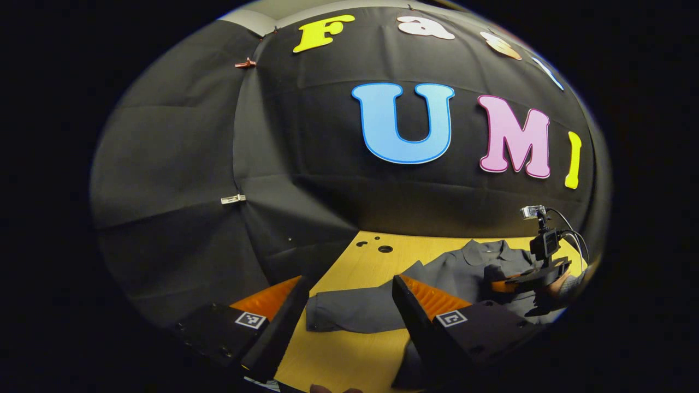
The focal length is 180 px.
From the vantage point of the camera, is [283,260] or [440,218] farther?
[283,260]

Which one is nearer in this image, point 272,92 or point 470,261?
point 470,261

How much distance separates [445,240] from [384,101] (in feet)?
2.048

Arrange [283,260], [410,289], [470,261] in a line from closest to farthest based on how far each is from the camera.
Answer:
[410,289]
[470,261]
[283,260]

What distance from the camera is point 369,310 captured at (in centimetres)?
31.7

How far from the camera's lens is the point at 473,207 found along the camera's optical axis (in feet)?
1.727

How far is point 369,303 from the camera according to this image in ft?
1.112

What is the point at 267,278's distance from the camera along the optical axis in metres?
0.645

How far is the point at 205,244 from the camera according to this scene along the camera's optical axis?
42.6 cm

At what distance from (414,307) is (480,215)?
25.34 inches

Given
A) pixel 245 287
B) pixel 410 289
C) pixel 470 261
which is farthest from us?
pixel 245 287

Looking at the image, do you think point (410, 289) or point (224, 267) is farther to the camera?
point (224, 267)

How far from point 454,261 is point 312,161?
2.104 feet

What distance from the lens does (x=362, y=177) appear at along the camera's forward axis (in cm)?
61.2

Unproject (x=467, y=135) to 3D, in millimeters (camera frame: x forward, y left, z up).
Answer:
(430, -382, 234)

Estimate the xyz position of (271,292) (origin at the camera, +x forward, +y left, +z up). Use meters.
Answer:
(0.104, 0.057, -0.079)

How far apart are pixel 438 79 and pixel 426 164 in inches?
13.83

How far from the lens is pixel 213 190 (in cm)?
46.2

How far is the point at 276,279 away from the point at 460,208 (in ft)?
2.723

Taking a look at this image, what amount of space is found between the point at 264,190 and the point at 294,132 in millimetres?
280

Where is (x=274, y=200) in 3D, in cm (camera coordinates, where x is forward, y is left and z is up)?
(64.6, 28.8, -0.4)

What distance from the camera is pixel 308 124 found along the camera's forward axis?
1.910 feet

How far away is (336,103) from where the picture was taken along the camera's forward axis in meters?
0.522
